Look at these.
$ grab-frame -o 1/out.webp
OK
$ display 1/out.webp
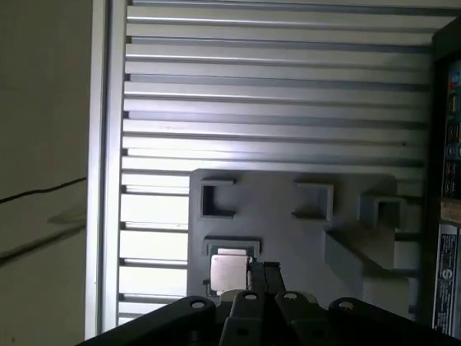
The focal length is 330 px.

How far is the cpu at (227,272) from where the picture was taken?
32.7 centimetres
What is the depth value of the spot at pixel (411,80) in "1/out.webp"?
33.5 centimetres
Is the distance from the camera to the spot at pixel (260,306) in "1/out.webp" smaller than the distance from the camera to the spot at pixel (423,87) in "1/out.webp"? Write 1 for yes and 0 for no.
1
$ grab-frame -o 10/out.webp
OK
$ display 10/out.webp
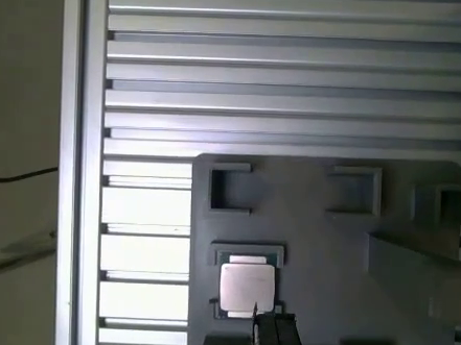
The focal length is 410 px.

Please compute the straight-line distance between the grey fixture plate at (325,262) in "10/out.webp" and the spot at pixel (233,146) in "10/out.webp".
12.0 centimetres
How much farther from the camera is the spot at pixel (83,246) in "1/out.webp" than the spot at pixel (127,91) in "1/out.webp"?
86.1 centimetres
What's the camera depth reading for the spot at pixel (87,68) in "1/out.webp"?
119.3 centimetres
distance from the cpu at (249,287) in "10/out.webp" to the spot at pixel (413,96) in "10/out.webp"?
20.3 centimetres
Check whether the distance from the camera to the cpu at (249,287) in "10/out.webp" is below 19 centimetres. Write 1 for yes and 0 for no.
0
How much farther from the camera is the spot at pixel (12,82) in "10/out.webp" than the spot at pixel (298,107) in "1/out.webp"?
87.9 centimetres
